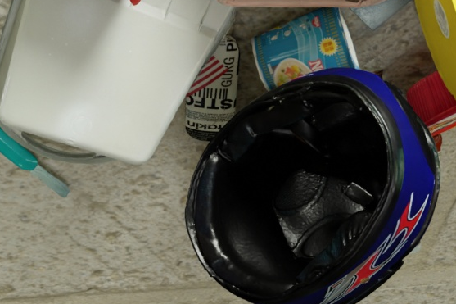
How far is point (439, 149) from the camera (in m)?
1.063
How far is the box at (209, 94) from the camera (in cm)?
90.7
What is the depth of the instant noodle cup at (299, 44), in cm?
88.2
